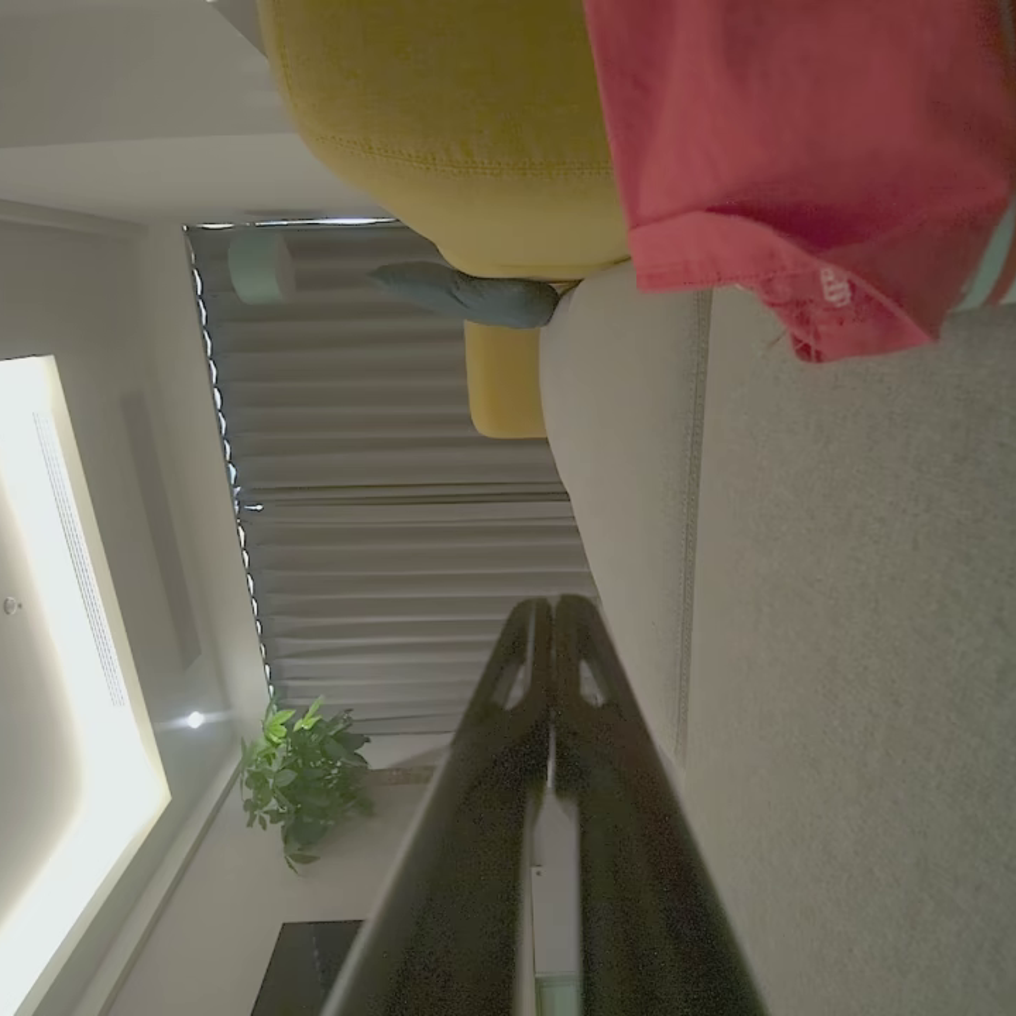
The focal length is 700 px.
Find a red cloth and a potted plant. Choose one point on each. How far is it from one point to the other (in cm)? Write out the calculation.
Red cloth: pixel (812, 117), depth ≈ 12.8 cm
Potted plant: pixel (304, 766), depth ≈ 353.9 cm
Offset across the image ≈ 170.6 cm
Depth offset = 353.9 - 12.8 = 341.1 cm
Distance = √(offset across the image² + depth offset²) = √(170.6² + 341.1²) = 381.4 cm
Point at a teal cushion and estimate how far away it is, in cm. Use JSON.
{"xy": [493, 301], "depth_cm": 181.5}
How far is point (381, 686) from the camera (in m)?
4.40
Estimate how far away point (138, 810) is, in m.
3.22
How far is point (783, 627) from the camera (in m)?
0.28
